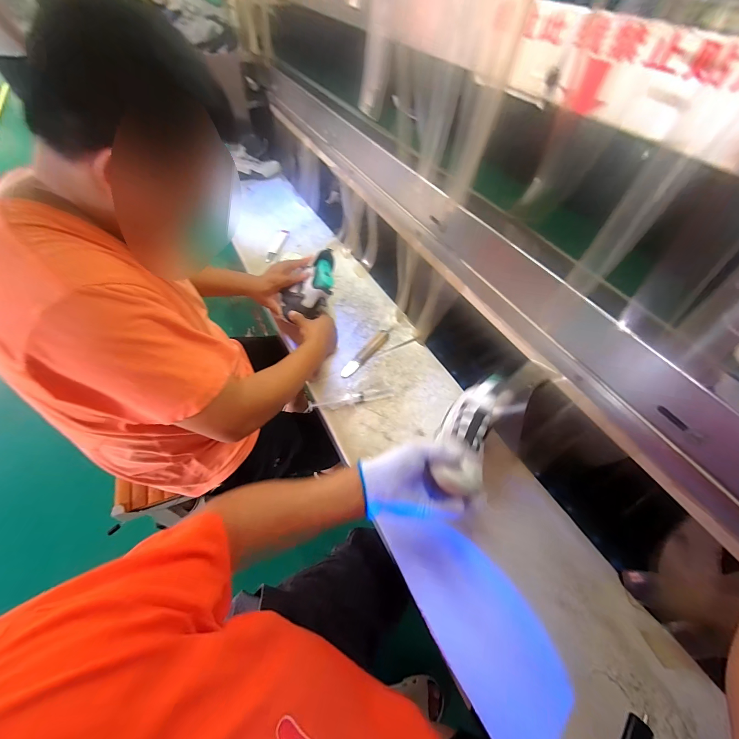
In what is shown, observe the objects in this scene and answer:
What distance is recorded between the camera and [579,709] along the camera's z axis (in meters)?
0.42

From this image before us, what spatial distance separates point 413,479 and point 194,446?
46.4 cm

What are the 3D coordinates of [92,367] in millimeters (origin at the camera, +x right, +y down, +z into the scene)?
(-327, -3, 380)

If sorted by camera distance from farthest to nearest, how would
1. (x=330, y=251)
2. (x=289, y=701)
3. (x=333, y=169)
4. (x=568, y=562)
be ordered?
1. (x=333, y=169)
2. (x=330, y=251)
3. (x=568, y=562)
4. (x=289, y=701)

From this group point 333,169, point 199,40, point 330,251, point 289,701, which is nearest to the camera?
point 289,701

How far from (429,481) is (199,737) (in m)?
0.33

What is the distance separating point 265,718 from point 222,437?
0.36 metres

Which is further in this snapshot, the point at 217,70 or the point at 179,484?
the point at 217,70

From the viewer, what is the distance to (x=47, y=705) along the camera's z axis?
13.8cm

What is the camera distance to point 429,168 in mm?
561

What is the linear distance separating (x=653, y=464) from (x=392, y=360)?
0.49 meters

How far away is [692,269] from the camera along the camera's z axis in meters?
0.34

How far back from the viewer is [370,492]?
17.19 inches

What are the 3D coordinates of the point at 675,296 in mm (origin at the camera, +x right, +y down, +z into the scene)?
(337, -80, 356)

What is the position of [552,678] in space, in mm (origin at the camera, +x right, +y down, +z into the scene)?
(250, 424, 442)

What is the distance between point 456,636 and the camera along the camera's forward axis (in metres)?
0.47

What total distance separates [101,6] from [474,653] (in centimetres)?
89.5

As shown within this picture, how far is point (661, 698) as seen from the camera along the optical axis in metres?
0.43

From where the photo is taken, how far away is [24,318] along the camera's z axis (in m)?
0.35

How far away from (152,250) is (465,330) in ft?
2.40

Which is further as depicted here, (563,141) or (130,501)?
(130,501)

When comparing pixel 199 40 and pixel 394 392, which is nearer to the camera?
pixel 394 392

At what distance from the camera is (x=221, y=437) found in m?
0.52
